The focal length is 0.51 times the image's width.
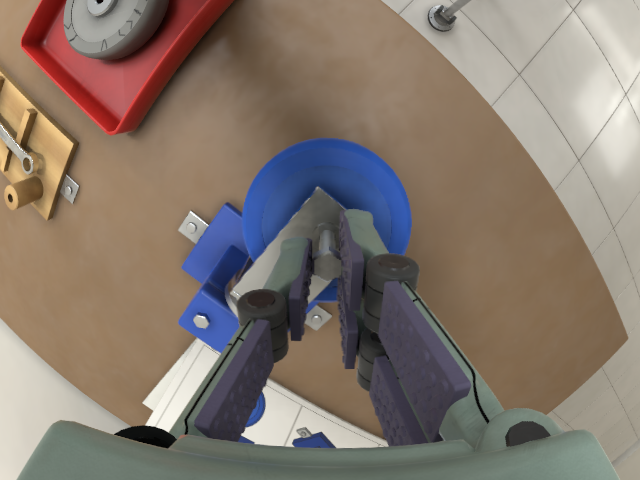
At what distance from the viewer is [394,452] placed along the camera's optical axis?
0.038 meters

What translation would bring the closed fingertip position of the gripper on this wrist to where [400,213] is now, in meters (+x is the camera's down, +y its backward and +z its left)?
(-0.029, -0.048, -0.043)

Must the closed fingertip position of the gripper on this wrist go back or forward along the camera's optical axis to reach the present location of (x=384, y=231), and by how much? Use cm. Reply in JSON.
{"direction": "forward", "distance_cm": 5.3}

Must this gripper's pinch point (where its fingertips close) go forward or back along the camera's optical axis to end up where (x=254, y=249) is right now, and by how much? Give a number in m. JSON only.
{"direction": "forward", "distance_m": 0.058}

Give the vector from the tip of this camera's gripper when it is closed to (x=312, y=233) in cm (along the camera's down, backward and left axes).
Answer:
(-1.8, -4.2, 0.6)

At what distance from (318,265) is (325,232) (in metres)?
0.033

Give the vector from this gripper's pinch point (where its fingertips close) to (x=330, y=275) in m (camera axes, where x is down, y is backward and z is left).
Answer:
(0.001, -0.008, -0.002)

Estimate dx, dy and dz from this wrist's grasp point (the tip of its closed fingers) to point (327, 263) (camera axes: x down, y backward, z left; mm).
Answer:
(-4, -6, -1)

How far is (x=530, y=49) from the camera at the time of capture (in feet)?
2.911

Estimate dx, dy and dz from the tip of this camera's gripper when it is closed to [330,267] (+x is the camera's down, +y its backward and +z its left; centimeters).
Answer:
(-0.3, -0.7, -0.2)

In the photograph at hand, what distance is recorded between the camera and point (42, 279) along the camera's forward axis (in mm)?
310

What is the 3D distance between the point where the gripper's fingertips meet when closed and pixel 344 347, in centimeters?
3.2

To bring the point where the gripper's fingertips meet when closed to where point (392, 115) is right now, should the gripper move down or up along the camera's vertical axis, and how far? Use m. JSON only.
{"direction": "up", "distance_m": 0.112}

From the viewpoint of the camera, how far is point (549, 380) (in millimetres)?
354

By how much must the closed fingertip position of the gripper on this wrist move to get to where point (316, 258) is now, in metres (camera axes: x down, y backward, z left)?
(-0.006, -0.006, 0.004)

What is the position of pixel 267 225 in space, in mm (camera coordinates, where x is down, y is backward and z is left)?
(-8, -183, 30)

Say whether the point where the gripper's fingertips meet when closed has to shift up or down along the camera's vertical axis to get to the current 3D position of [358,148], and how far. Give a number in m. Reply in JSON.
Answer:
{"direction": "up", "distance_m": 0.062}

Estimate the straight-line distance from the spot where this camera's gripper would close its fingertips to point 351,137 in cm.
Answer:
15.4
